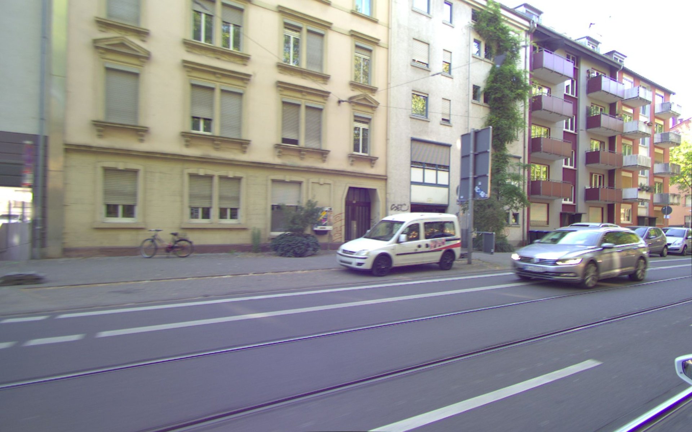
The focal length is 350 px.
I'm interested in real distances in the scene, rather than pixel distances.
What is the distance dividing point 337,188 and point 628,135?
98.4ft

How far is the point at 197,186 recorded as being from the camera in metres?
13.9

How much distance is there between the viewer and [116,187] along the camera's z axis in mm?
12597

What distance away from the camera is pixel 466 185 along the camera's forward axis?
13295mm

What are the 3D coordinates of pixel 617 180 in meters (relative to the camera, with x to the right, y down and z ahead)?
(22.61, -3.05, 29.89)

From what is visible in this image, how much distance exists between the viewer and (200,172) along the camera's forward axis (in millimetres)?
13997

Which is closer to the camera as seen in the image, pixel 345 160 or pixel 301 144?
pixel 301 144

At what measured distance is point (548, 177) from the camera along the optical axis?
87.1 feet

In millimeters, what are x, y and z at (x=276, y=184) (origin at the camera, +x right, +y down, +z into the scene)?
(-3163, -1458, 15563)

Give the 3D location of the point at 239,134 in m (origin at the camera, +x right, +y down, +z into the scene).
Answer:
(-4.49, -3.36, 14.64)

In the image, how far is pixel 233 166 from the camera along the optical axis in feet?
47.5

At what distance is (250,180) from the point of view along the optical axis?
48.6 ft

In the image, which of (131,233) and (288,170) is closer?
(131,233)

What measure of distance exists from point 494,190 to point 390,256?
592 inches

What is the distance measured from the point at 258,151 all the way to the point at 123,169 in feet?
16.2

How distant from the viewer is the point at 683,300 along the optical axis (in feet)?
23.1

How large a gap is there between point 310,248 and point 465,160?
6.82 metres

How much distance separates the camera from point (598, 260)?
894 centimetres

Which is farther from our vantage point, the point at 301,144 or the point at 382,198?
the point at 382,198

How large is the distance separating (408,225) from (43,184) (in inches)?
473

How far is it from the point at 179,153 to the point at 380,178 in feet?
30.8

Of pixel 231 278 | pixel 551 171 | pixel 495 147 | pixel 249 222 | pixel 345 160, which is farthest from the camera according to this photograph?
pixel 551 171

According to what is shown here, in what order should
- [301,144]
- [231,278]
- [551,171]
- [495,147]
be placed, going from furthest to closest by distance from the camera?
[551,171] > [495,147] > [301,144] > [231,278]
